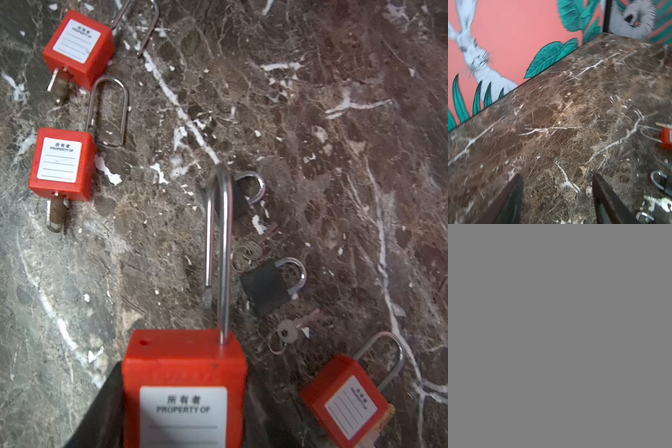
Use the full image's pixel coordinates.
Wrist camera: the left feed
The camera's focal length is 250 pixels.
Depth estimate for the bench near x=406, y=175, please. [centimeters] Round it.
I'd estimate 27 cm.

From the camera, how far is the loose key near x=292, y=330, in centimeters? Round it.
21 cm or so.

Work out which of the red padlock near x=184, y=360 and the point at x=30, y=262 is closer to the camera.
Looks like the red padlock near x=184, y=360.

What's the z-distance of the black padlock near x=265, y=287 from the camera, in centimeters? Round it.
Maybe 20 cm.

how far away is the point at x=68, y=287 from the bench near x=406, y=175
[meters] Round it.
Looks like 0.31 m.

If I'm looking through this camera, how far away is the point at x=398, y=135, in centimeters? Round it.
Close to 27 cm.

